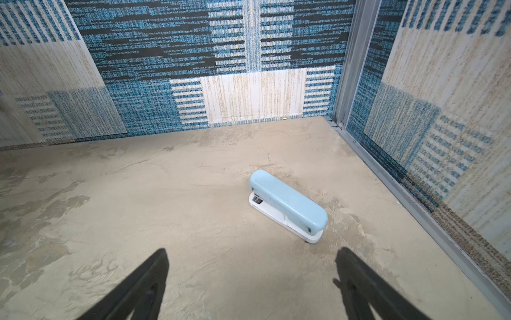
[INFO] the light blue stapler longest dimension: 10 cm
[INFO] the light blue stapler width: 5 cm
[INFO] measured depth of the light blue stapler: 22 cm
